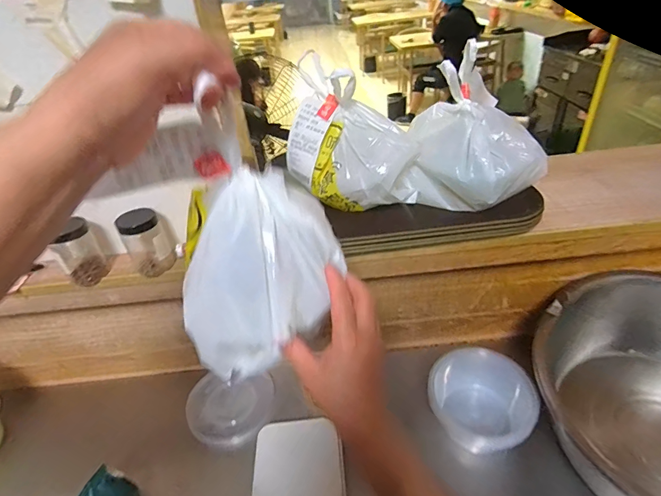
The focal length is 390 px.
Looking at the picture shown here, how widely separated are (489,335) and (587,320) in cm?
18.1

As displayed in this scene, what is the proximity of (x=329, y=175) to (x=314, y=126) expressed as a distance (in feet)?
0.24

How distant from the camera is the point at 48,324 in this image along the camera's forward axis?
74.0 centimetres

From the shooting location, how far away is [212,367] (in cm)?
38.0

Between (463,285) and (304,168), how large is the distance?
368mm

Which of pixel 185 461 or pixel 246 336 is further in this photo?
pixel 185 461

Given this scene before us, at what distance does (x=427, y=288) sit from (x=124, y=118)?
606 millimetres

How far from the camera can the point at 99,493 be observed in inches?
23.74

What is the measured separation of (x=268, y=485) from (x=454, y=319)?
0.46 metres

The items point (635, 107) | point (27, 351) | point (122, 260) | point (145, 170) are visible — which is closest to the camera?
point (145, 170)

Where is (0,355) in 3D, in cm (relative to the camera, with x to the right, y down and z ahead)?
(-66.3, 21.5, 78.7)

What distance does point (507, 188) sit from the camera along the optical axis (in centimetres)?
58.8

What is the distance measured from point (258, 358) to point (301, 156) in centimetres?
32.2

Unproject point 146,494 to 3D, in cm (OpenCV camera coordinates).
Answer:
(-31.7, 42.5, 67.6)

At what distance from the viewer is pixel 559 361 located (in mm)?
745

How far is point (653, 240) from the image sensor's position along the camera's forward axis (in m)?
0.64

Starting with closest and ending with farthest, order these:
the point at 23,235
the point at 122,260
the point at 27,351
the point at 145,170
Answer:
the point at 23,235 → the point at 145,170 → the point at 122,260 → the point at 27,351

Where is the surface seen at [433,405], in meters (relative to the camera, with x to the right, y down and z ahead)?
(0.186, 0.285, 0.706)

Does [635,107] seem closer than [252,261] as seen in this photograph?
No

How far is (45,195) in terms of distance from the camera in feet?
0.73

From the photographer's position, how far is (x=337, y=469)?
0.62m

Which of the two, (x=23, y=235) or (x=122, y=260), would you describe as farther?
(x=122, y=260)

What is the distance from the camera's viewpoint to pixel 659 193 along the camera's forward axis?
2.240ft
